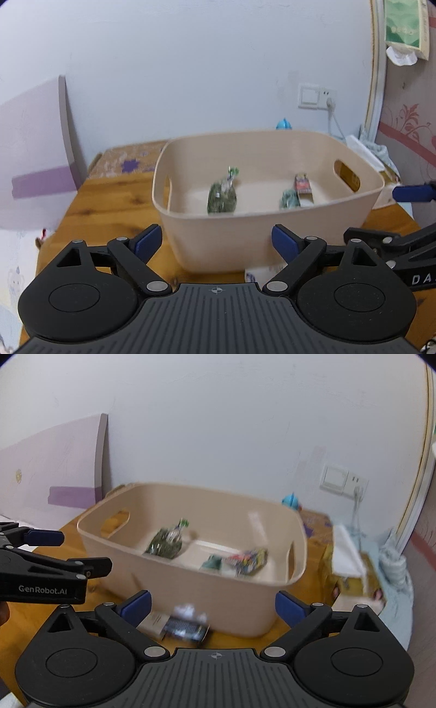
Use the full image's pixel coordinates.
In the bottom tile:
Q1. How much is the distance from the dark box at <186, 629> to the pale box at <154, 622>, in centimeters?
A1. About 4.4 centimeters.

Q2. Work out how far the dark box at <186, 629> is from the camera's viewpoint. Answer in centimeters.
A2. About 23.2 centimeters.

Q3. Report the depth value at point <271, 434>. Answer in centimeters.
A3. About 53.4 centimeters.

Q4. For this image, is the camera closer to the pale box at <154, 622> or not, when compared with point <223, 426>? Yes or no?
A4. Yes.

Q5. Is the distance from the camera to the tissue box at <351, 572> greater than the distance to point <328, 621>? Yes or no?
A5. Yes.

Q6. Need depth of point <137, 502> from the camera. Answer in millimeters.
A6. About 367 millimeters.

